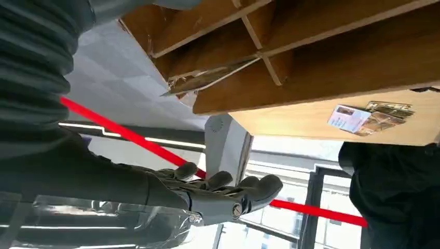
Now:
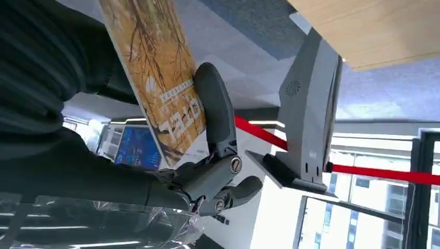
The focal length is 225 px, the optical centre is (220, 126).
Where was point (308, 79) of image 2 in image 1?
[230, 119]
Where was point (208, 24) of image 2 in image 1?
hidden
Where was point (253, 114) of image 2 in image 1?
[183, 135]
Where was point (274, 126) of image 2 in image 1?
[200, 149]
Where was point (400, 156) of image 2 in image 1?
[299, 183]
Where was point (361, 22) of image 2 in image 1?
[250, 110]
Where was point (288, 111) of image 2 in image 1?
[210, 143]
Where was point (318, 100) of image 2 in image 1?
[236, 138]
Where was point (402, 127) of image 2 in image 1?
[303, 161]
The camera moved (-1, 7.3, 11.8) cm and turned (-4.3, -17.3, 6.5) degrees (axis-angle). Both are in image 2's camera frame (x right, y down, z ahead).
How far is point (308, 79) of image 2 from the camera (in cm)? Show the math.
Same point in image 1: (230, 119)
Lens distortion: small
Corrected for the turn = (230, 119) rotated by (4.3, 17.3, -6.5) degrees = (299, 96)
Disparity in y = 96 - 79 = 17 px
Pixels from centre = 96 - 126 = -30 px
Depth = (focal length × move down - pixels from centre × move ahead) / disparity = (225 × 7.3 - (-30) × 11.8) / 17 = (1642.5 - (-354)) / 17 = 1996.5 / 17 = 117.4 cm
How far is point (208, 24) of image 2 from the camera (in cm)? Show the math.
Same point in image 1: hidden, so can't triangulate
Depth ≈ 175.1 cm
